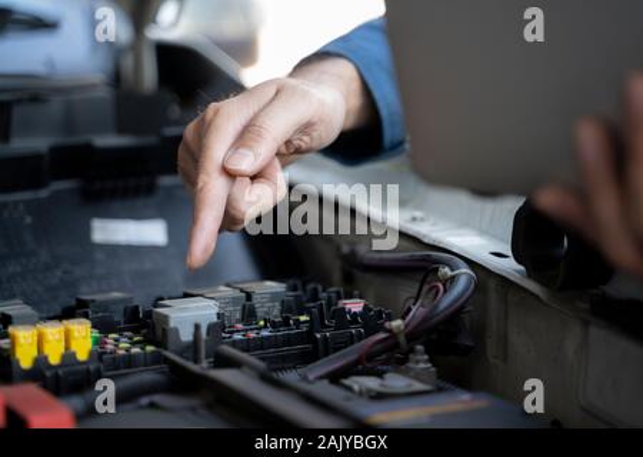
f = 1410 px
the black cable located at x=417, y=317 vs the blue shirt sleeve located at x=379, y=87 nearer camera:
the black cable
